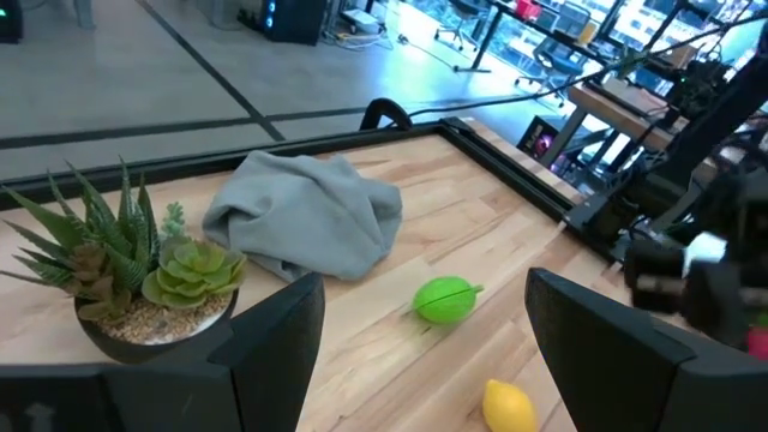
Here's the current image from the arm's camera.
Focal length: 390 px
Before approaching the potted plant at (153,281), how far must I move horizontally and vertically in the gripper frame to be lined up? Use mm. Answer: 171 millimetres to the left, then 74 millimetres down
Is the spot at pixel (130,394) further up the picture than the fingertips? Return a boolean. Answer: False
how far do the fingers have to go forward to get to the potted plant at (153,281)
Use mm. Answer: 136 millimetres
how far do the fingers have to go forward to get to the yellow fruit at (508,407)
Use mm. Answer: 161 millimetres
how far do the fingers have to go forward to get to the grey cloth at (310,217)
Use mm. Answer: 281 millimetres
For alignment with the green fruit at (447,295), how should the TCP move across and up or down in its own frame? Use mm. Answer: 50 millimetres to the right, then 156 millimetres down
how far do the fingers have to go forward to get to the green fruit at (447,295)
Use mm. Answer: 256 millimetres
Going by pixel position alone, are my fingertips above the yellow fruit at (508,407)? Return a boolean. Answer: True
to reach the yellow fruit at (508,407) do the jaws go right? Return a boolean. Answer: True
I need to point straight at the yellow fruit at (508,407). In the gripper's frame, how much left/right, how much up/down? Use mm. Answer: 92 millimetres to the right, then 209 millimetres down
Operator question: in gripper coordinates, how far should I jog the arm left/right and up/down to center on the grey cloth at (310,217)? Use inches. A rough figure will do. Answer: 4 inches to the left, then 3 inches down
